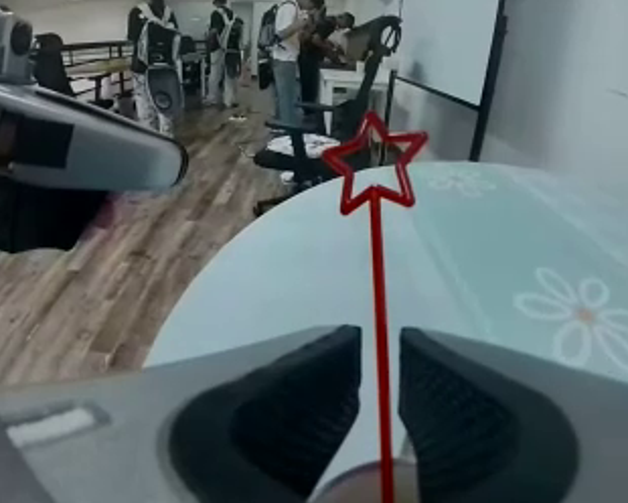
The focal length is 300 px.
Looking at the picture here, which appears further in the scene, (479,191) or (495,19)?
(495,19)

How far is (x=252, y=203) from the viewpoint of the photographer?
2.086 m

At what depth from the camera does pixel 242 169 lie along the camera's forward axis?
256.1 centimetres

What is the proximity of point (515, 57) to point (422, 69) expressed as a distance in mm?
500

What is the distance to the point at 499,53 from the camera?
2.372 feet

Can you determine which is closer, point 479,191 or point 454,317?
point 454,317

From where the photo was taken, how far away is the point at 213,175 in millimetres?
2444

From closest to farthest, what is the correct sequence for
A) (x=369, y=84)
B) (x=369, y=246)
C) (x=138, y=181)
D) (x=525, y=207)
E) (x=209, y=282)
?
(x=138, y=181), (x=209, y=282), (x=369, y=246), (x=525, y=207), (x=369, y=84)

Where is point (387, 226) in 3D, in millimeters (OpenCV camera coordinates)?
(102, -33, 420)

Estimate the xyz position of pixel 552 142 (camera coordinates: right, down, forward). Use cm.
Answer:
(87.0, -36.4, 85.8)

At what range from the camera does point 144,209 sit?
6.473ft

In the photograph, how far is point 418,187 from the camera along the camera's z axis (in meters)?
0.524

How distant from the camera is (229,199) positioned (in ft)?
6.964

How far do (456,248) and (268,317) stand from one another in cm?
24.4

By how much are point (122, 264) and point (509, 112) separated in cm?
201.8

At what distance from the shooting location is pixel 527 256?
346 mm

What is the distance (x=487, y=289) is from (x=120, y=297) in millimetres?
1501

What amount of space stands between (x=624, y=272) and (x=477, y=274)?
231 millimetres

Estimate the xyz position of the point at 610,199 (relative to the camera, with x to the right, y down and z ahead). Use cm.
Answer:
(63.7, -7.6, 47.0)

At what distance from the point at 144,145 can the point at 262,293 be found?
0.207 meters

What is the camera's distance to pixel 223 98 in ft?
15.517

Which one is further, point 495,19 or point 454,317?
point 495,19

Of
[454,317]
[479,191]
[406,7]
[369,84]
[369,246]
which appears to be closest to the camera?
[454,317]
